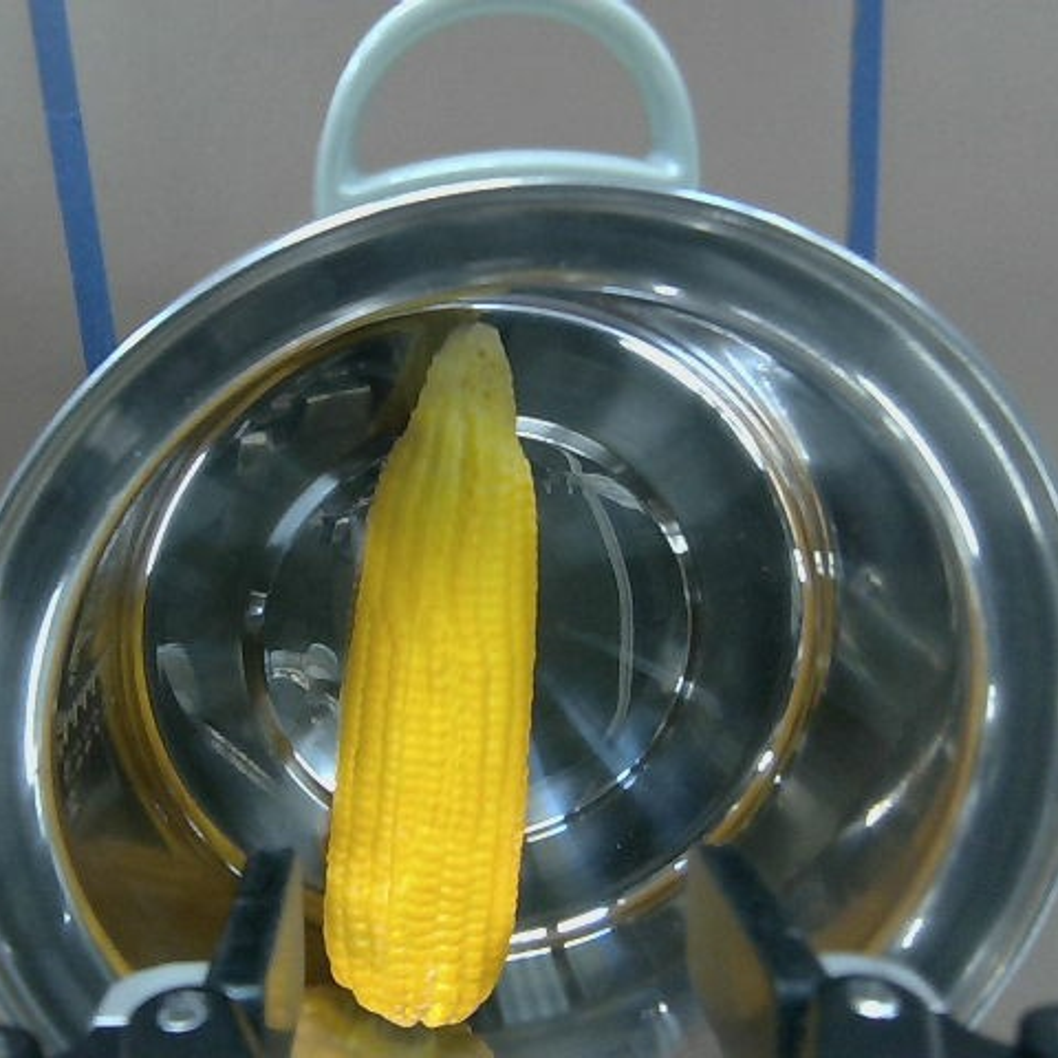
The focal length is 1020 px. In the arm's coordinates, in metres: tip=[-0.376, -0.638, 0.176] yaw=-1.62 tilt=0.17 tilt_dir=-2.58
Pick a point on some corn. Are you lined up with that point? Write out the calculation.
Corn: pixel (437, 688)
Going straight down, the gripper lands at: (427, 685)
Error right in the image ~ 0.002 m
Error up in the image ~ -0.001 m
Image right, in the arm's axes = (cos(yaw), sin(yaw)) = (cos(-1.62), sin(-1.62)) = (-0.049, -0.999)
Image up, in the arm's axes = (-sin(yaw), cos(yaw)) = (0.999, -0.049)
Move = error right * image right + error up * image up = 0.002 * (-0.049, -0.999) + (-0.001) * (0.999, -0.049) = (-0.001, -0.002) m
New position = tip + move = (-0.376, -0.638) + (-0.001, -0.002) = (-0.377, -0.640) m
Length of the move = sqrt((-0.001)**2 + (-0.002)**2) = 0.002 m
Lined up (within 0.02 m)? 0.002 < 0.02, so yes
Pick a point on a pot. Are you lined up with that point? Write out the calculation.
Pot: pixel (818, 662)
Going straight down, the gripper lands at: (427, 685)
Error right in the image ~ 0.110 m
Error up in the image ~ -0.008 m, after correcting for the viewing angle (in raw pixels, the point is above the landing spot)
Image right, in the arm's axes = (cos(yaw), sin(yaw)) = (cos(-1.62), sin(-1.62)) = (-0.049, -0.999)
Image up, in the arm's axes = (-sin(yaw), cos(yaw)) = (0.999, -0.049)
Move = error right * image right + error up * image up = 0.110 * (-0.049, -0.999) + (-0.008) * (0.999, -0.049) = (-0.013, -0.109) m
New position = tip + move = (-0.376, -0.638) + (-0.013, -0.109) = (-0.389, -0.747) m
Length of the move = sqrt((-0.013)**2 + (-0.109)**2) = 0.110 m
Lined up (within 0.02 m)? 0.110 >= 0.02, so no
